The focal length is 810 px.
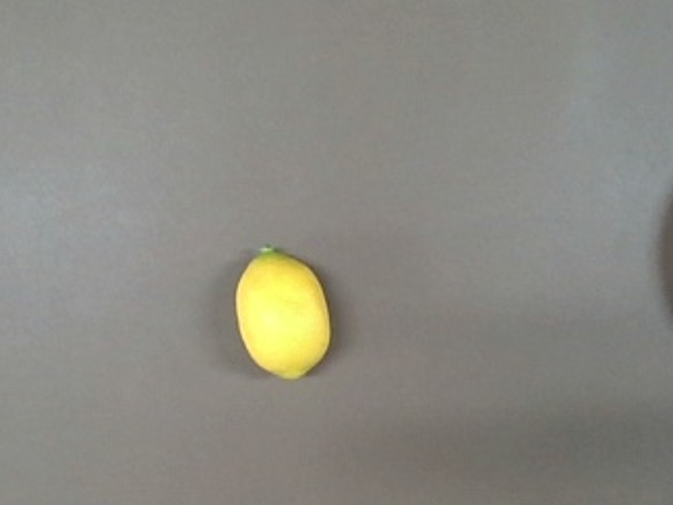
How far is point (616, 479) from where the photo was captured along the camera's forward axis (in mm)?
609

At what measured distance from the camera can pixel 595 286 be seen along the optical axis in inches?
24.07

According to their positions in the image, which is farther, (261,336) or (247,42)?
(247,42)

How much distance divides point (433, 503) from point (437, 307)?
0.149m

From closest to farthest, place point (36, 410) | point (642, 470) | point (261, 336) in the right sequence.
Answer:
point (261, 336)
point (36, 410)
point (642, 470)

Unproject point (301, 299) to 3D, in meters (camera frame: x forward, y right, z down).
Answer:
(0.535, -0.024, 0.032)

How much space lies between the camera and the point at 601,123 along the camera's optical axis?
2.017 feet

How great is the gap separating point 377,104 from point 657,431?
0.322 meters

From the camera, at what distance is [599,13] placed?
0.617 metres

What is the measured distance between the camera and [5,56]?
0.579 metres

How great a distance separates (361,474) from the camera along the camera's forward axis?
1.946 ft

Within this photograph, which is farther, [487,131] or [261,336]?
[487,131]

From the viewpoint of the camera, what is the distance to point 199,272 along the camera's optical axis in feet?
1.928

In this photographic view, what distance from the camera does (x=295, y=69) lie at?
0.597 meters

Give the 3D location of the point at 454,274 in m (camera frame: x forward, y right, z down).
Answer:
(0.603, 0.086, 0.017)

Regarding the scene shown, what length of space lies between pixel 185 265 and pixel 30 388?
148mm

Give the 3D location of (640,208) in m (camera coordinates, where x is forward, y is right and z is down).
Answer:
(0.616, 0.223, -0.031)

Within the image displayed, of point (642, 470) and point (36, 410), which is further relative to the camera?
point (642, 470)

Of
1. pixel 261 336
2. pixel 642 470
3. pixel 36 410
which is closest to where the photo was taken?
pixel 261 336

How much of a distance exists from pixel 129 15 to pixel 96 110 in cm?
7.2

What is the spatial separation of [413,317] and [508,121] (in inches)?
6.24

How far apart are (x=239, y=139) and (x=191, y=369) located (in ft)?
0.564

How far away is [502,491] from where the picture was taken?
602 mm
